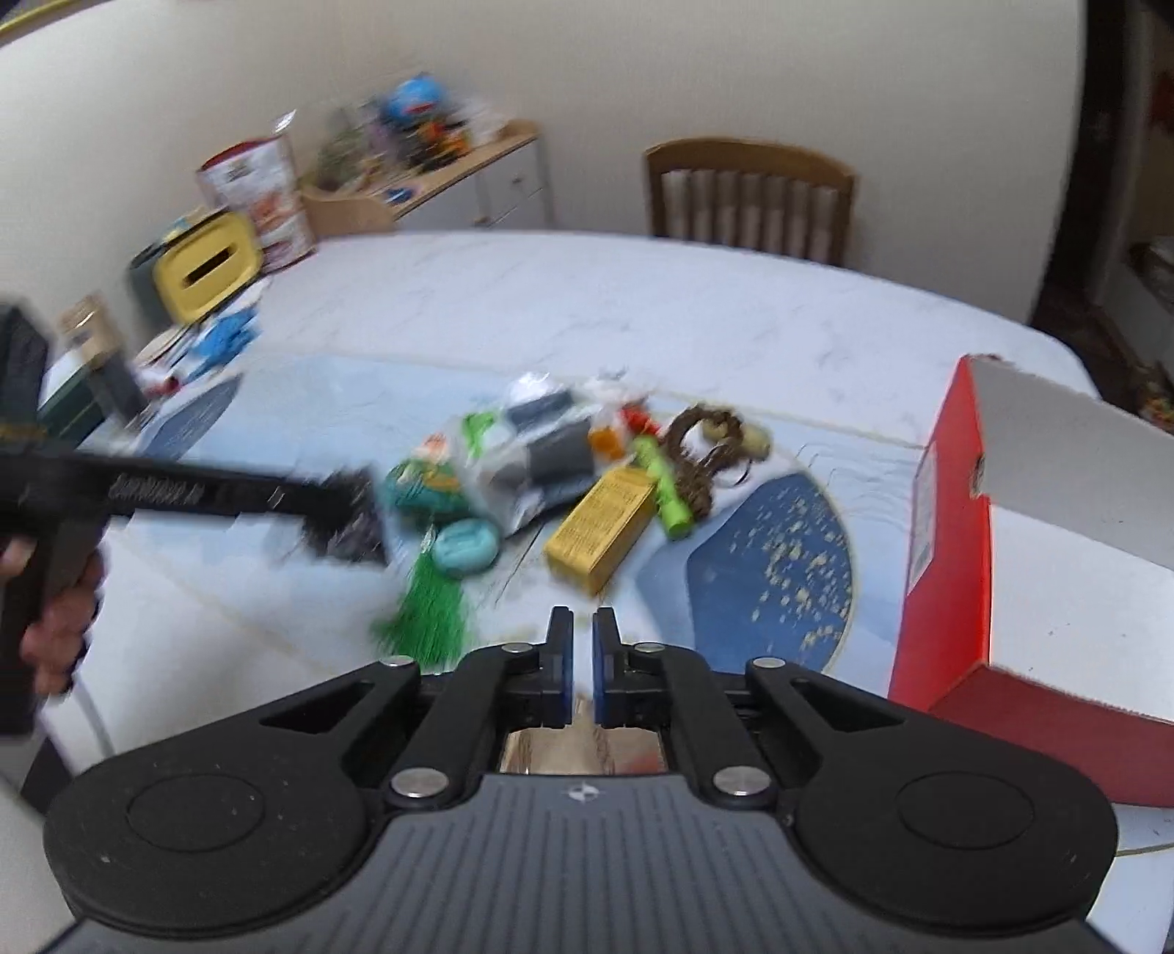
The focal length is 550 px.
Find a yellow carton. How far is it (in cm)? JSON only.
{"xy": [596, 534], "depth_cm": 30.5}
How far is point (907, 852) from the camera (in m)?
0.04
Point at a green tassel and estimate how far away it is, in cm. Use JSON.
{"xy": [425, 630], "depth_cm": 30.0}
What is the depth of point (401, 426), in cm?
43.9
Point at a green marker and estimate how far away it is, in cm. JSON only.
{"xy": [674, 511], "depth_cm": 32.9}
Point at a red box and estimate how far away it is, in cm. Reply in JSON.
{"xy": [1037, 624], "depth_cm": 25.4}
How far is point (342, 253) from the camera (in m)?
0.76
